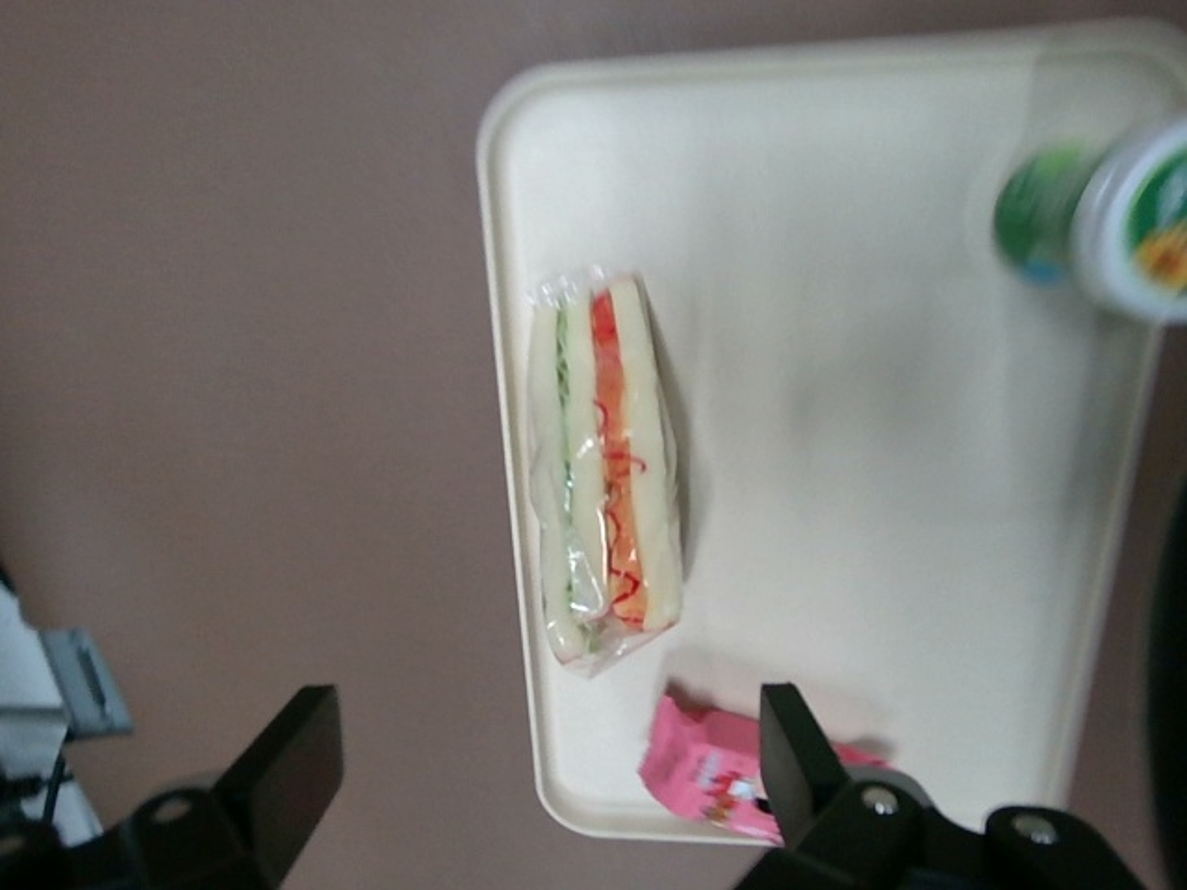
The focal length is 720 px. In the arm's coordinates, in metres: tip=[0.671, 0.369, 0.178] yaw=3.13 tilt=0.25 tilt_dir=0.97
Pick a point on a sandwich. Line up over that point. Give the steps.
Sandwich: at (605, 473)
Spot straight below the gripper: (625, 465)
Error right in the picture ≈ -0.007 m
Error up in the picture ≈ -0.003 m
Picture right, in the arm's axes = (cos(yaw), sin(yaw)) = (cos(3.13), sin(3.13)) = (-1.000, 0.012)
Picture up, in the arm's axes = (-sin(yaw), cos(yaw)) = (-0.012, -1.000)
Move = error right × picture right + error up × picture up = -0.007 × (-1.000, 0.012) + (-0.003) × (-0.012, -1.000) = (0.007, 0.003) m
New position = tip + move = (0.671, 0.369) + (0.007, 0.003) = (0.678, 0.372) m
Distance to move = √(0.007² + 0.003²) = 0.008 m
Already lined up (within 0.02 m)? 0.008 < 0.02, so yes
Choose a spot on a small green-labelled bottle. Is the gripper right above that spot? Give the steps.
Small green-labelled bottle: at (1113, 214)
Spot straight below the gripper: (625, 465)
Error right in the picture ≈ 0.145 m
Error up in the picture ≈ 0.094 m
Picture right, in the arm's axes = (cos(yaw), sin(yaw)) = (cos(3.13), sin(3.13)) = (-1.000, 0.012)
Picture up, in the arm's axes = (-sin(yaw), cos(yaw)) = (-0.012, -1.000)
Move = error right × picture right + error up × picture up = 0.145 × (-1.000, 0.012) + 0.094 × (-0.012, -1.000) = (-0.146, -0.092) m
New position = tip + move = (0.671, 0.369) + (-0.146, -0.092) = (0.525, 0.277) m
Distance to move = √((-0.146)² + (-0.092)²) = 0.173 m
Lined up (within 0.02 m)? 0.173 ≥ 0.02, so no
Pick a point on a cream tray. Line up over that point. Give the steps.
Cream tray: at (837, 371)
Spot straight below the gripper: (625, 465)
Error right in the picture ≈ 0.087 m
Error up in the picture ≈ 0.029 m
Picture right, in the arm's axes = (cos(yaw), sin(yaw)) = (cos(3.13), sin(3.13)) = (-1.000, 0.012)
Picture up, in the arm's axes = (-sin(yaw), cos(yaw)) = (-0.012, -1.000)
Move = error right × picture right + error up × picture up = 0.087 × (-1.000, 0.012) + 0.029 × (-0.012, -1.000) = (-0.087, -0.028) m
New position = tip + move = (0.671, 0.369) + (-0.087, -0.028) = (0.584, 0.341) m
Distance to move = √((-0.087)² + (-0.028)²) = 0.091 m
Already lined up (within 0.02 m)? 0.091 ≥ 0.02, so no
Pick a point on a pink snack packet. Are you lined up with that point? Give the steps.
Pink snack packet: at (713, 775)
Spot straight below the gripper: (625, 465)
Error right in the picture ≈ 0.039 m
Error up in the picture ≈ -0.163 m
Picture right, in the arm's axes = (cos(yaw), sin(yaw)) = (cos(3.13), sin(3.13)) = (-1.000, 0.012)
Picture up, in the arm's axes = (-sin(yaw), cos(yaw)) = (-0.012, -1.000)
Move = error right × picture right + error up × picture up = 0.039 × (-1.000, 0.012) + (-0.163) × (-0.012, -1.000) = (-0.037, 0.163) m
New position = tip + move = (0.671, 0.369) + (-0.037, 0.163) = (0.634, 0.532) m
Distance to move = √((-0.037)² + 0.163²) = 0.167 m
Lined up (within 0.02 m)? 0.167 ≥ 0.02, so no
